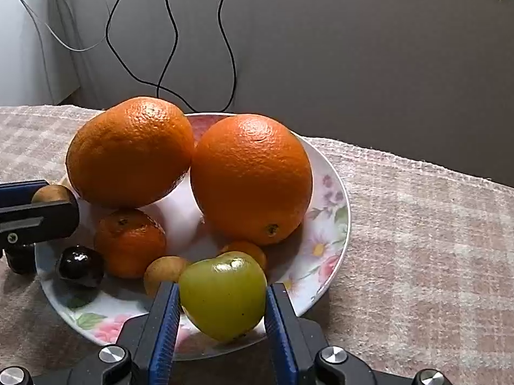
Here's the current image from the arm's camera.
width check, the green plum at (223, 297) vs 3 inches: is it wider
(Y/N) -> N
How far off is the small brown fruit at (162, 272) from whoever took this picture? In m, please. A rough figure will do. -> approx. 0.16 meters
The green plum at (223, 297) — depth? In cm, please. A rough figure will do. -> approx. 11 centimeters
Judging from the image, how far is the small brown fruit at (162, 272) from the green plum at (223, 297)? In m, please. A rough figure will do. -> approx. 0.05 meters
